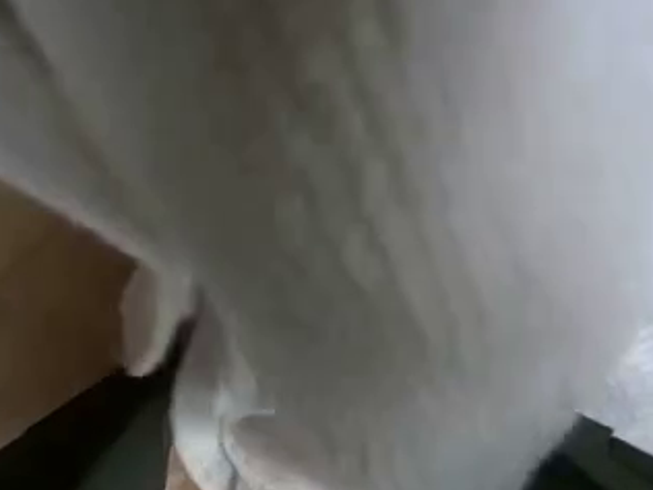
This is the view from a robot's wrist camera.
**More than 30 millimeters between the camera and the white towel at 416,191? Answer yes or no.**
Yes.

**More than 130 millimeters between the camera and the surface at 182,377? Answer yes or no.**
No.

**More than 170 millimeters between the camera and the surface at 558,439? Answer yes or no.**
No.

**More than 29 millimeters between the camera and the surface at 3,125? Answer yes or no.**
Yes.

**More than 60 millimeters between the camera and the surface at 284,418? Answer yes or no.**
Yes.

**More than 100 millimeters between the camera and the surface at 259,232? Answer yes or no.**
No.

